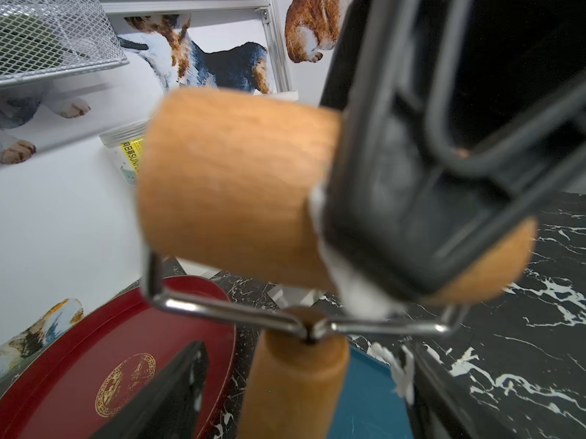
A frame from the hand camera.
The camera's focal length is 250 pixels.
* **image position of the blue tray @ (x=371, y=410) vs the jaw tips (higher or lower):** Lower.
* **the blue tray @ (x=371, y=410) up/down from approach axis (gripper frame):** Down 17.7 cm.
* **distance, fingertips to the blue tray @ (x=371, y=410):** 20.1 cm.
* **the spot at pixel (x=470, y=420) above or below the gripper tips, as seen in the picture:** Below.
